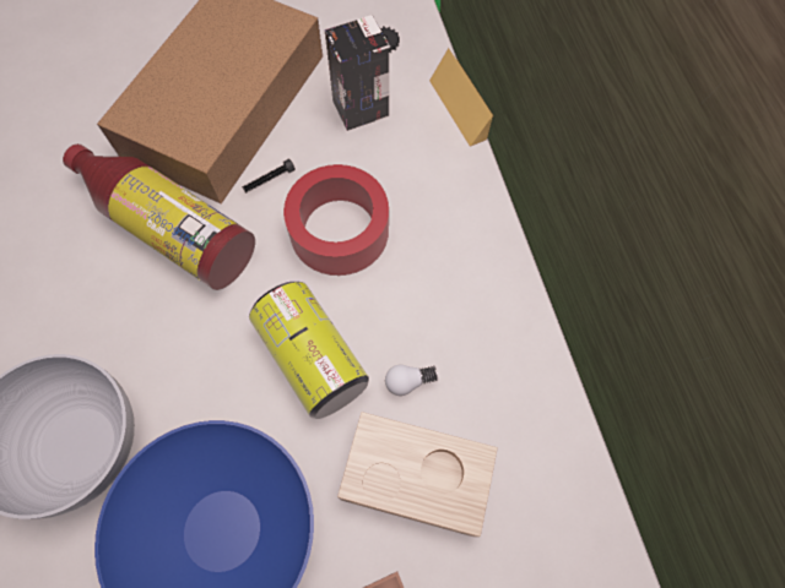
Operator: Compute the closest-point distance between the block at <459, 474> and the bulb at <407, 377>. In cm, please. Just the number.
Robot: 2.8
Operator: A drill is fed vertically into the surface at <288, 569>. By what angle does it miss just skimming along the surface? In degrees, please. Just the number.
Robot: 39
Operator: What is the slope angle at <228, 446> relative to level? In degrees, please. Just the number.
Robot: 48
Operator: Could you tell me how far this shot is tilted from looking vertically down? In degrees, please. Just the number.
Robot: 22
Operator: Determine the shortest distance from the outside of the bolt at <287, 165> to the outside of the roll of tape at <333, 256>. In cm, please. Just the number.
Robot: 3.7
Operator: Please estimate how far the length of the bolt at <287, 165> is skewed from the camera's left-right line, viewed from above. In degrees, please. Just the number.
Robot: 33
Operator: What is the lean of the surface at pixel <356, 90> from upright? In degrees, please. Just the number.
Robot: 0
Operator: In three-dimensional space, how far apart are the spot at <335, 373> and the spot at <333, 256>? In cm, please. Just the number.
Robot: 12.6
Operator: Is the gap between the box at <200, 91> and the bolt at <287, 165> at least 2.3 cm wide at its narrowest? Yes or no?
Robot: no
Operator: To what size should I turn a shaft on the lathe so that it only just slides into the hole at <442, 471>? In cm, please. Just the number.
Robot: 3.9
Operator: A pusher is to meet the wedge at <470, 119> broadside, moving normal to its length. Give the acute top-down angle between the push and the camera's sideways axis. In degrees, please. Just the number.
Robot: 26
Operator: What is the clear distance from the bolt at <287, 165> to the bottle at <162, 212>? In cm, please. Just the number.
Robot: 4.8
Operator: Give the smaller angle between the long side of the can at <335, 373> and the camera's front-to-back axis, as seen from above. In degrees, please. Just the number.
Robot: 35
